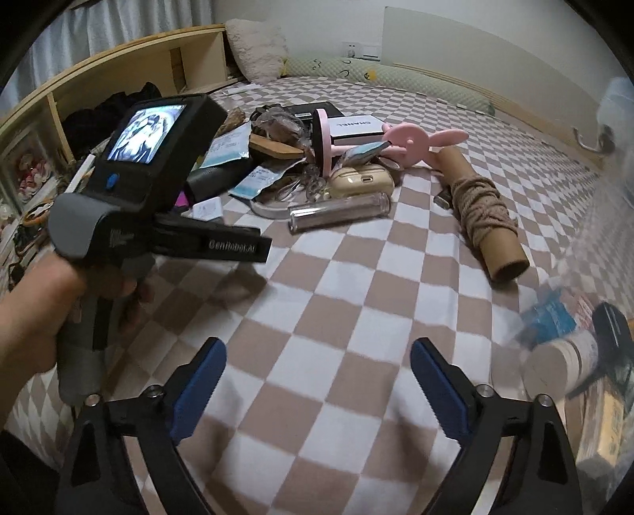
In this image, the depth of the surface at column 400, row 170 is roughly twenty-eight centimetres.
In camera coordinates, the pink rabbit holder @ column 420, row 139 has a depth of twenty-seven centimetres.
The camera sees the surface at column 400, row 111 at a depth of fifty-two centimetres.
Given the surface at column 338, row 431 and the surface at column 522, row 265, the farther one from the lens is the surface at column 522, row 265.
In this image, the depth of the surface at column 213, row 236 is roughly fourteen centimetres.
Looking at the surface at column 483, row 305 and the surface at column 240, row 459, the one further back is the surface at column 483, row 305.
